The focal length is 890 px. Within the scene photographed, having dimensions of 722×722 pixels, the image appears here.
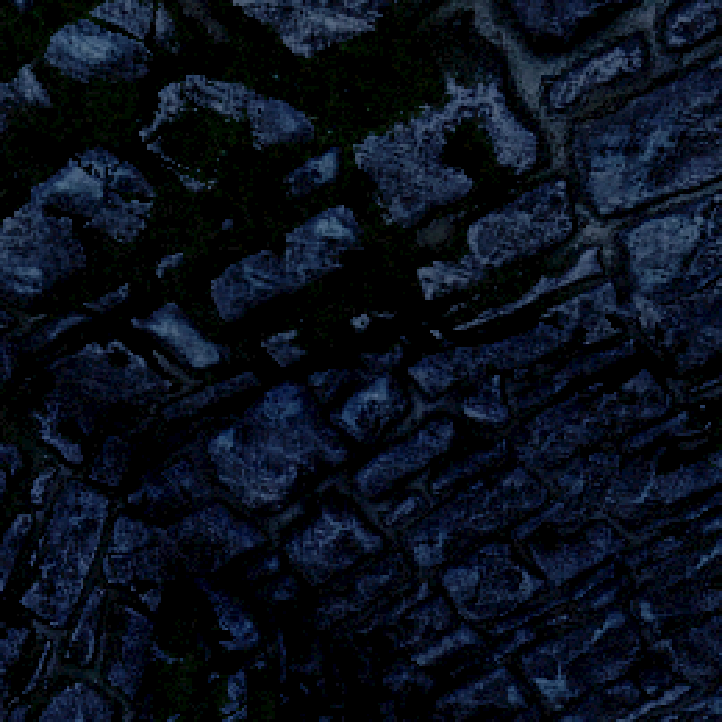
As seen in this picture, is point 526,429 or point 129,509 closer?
point 526,429

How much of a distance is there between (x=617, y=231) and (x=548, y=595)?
258 cm

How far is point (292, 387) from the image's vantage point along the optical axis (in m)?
5.37

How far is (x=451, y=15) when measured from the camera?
3840 mm

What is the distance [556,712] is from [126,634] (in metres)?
3.11

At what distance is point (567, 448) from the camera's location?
5.15 meters

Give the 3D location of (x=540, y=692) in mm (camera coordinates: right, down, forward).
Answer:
(1307, 2420, 6049)

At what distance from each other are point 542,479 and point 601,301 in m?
1.22

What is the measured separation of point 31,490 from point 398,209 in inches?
104

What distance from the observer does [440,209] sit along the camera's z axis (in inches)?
175

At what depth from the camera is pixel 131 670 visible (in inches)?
207

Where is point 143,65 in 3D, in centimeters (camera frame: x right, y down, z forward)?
(-90, -121, 424)

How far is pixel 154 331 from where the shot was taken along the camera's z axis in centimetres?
532

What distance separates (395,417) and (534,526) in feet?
3.75

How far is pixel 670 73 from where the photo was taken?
381cm

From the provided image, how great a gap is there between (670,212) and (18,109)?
9.91 ft

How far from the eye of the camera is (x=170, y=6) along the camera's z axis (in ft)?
13.3

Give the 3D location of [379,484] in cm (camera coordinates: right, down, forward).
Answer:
(12, 78, 537)

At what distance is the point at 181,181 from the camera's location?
4.61 metres
